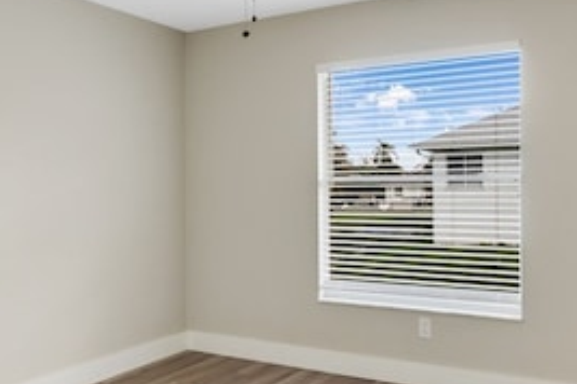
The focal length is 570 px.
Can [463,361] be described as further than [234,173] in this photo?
No

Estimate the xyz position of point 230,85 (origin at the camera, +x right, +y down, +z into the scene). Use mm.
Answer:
(-413, -813, 4373)

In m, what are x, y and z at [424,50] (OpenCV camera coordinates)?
(0.88, -0.90, 3.53)

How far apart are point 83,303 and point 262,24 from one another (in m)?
2.29

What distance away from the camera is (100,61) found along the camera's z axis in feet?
13.0

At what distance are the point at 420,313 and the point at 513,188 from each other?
978 millimetres

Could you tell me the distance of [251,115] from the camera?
168 inches

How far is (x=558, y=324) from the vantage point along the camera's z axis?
10.1 feet

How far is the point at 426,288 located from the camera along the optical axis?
3.63 m

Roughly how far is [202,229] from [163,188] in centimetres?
44

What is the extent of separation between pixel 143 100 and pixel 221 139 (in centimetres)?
62

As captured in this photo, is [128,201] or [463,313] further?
[128,201]

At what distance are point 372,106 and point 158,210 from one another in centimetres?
179

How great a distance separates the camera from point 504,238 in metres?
3.32

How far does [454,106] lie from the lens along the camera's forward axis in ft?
11.5

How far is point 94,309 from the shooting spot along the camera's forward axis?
3.91 metres

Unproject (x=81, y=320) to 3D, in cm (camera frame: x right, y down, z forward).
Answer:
(-131, 83, 383)

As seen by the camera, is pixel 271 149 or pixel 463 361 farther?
pixel 271 149

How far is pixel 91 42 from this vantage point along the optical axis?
389 cm

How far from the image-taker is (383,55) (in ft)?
12.1

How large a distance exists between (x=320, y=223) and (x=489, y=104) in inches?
55.2
